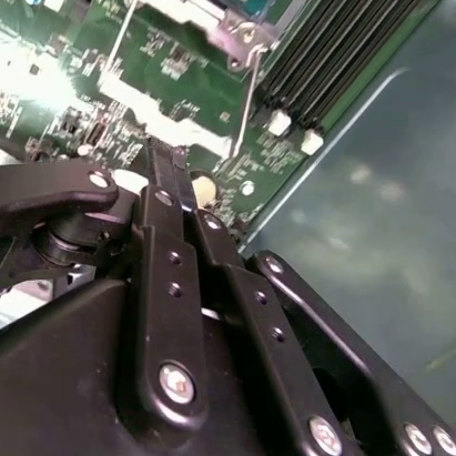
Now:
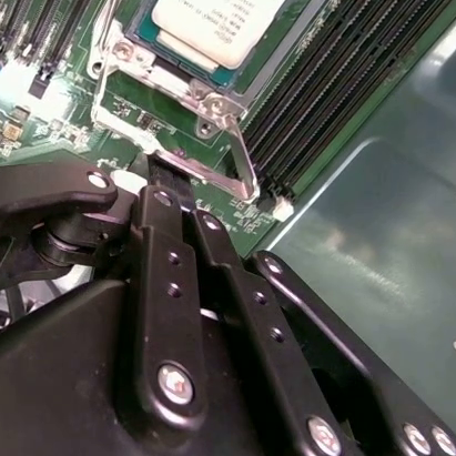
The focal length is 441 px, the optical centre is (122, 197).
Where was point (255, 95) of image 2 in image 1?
[286, 26]
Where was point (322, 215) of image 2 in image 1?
[350, 148]
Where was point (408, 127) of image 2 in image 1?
[438, 53]
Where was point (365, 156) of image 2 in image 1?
[394, 87]
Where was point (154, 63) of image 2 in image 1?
out of view
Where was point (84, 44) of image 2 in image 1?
out of view
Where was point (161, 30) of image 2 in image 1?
out of view
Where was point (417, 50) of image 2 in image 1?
out of view
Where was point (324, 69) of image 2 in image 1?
out of view
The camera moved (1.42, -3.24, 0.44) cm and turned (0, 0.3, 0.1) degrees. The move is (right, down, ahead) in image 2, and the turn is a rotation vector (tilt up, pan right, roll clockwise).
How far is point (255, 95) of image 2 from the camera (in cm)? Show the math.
Same point in image 1: (286, 26)
Lens distortion: small
Corrected for the turn = (286, 26) rotated by (0, -0.3, -0.1) degrees = (283, 26)
Disparity in y = 26 − 95 = -69 px
Pixels from centre = 26 − 197 = -171 px
Depth = (focal length × move down − pixels from centre × move ahead) ÷ disparity = (441 × (-3.24) − (-171) × 0.44) ÷ (-69) = (-1428.84 − (-75.24)) ÷ (-69) = -1353.6 ÷ (-69) = 19.6 cm
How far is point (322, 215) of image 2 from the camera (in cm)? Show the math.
Same point in image 1: (350, 148)
Lens distortion: small
Corrected for the turn = (350, 148) rotated by (0, -0.3, -0.1) degrees = (347, 148)
Disparity in y = 148 − 215 = -67 px
Pixels from centre = 148 − 197 = -49 px
Depth = (focal length × move down − pixels from centre × move ahead) ÷ disparity = (441 × (-3.24) − (-49) × 0.44) ÷ (-67) = (-1428.84 − (-21.56)) ÷ (-67) = -1407.28 ÷ (-67) = 21.0 cm
